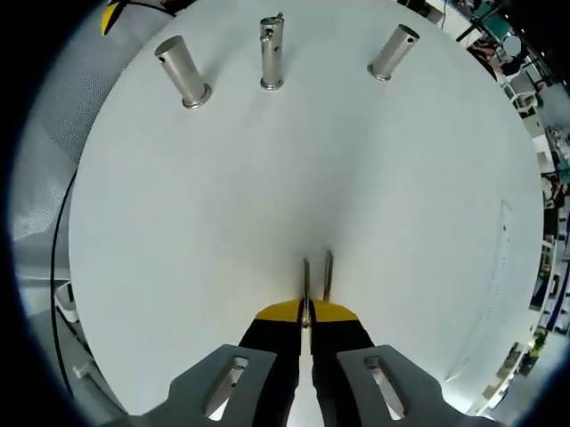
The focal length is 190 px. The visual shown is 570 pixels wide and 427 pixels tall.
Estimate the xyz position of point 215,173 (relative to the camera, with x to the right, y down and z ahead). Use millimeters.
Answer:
(-55, -30, 117)

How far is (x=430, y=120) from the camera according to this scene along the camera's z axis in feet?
0.45

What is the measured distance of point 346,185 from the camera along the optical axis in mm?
125

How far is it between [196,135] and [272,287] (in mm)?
123

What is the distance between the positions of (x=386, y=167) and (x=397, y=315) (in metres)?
0.12

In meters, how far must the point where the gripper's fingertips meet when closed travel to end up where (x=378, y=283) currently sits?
0.06

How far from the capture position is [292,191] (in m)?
0.12

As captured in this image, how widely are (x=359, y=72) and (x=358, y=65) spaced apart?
0.039 feet

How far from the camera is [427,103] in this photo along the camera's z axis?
13.8cm

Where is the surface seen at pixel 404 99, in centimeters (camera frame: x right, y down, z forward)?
(10.5, -11.5, 13.4)

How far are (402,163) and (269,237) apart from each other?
118 mm

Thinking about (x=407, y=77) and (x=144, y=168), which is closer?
(x=144, y=168)

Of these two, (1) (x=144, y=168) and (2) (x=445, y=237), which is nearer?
(1) (x=144, y=168)

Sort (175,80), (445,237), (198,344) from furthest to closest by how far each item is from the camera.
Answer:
(445,237) > (198,344) > (175,80)

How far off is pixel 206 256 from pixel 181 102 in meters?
0.13

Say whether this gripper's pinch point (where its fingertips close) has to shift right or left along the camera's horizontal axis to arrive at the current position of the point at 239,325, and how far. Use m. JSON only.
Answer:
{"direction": "left", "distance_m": 0.046}

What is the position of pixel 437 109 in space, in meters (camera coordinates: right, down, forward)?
(0.156, -0.120, 0.139)

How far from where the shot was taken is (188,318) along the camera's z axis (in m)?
0.11

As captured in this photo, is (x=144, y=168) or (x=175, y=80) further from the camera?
(x=144, y=168)

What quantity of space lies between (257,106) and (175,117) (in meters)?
0.07

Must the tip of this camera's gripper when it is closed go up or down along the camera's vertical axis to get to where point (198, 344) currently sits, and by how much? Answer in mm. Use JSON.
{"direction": "down", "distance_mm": 42}

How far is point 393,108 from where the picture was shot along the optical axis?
0.13 m

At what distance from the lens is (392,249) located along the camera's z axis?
0.419ft

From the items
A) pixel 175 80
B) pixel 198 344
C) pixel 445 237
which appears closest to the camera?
pixel 175 80

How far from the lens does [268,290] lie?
0.12 meters

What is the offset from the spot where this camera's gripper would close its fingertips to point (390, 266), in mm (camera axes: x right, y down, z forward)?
(67, -25, 2)

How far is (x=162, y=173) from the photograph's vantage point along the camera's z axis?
11.3 cm
